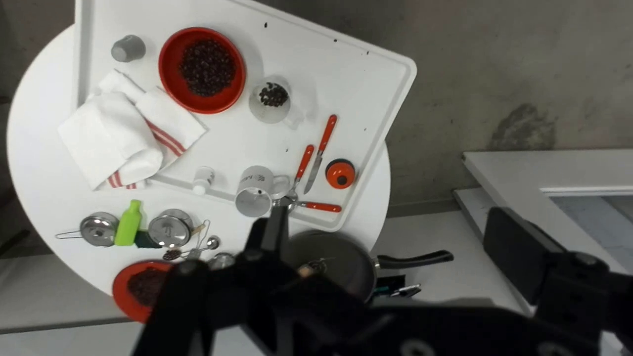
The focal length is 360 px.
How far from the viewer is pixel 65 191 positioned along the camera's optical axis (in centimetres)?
86.9

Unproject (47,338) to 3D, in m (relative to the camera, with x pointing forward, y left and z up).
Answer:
(1.255, 0.928, -0.555)

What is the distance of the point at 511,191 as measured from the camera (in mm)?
1399

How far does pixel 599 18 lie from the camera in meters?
1.438

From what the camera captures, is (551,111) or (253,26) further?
(551,111)

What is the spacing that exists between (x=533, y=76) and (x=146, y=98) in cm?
153.0

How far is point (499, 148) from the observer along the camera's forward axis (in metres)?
1.711

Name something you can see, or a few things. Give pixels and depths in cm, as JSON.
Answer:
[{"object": "white bottle", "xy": [203, 180], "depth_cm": 81.3}, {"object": "handle", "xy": [294, 118], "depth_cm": 79.4}, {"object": "orange timer", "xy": [340, 174], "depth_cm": 82.1}, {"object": "grey mug", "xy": [255, 190], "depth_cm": 80.8}, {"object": "white tray", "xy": [340, 74], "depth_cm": 75.0}, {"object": "towel", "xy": [113, 133], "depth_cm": 71.7}]

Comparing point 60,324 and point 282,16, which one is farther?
point 60,324

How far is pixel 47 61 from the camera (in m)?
0.724

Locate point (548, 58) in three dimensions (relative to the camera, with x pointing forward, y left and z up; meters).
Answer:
(1.510, -0.967, 0.499)

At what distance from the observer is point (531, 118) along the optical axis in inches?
64.71

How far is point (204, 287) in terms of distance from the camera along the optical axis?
3.99 inches

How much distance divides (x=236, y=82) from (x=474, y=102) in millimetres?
1222

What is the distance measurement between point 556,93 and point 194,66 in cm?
156.5

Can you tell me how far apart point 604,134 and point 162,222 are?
6.328ft

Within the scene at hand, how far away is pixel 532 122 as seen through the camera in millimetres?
1653

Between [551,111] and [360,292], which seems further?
[551,111]
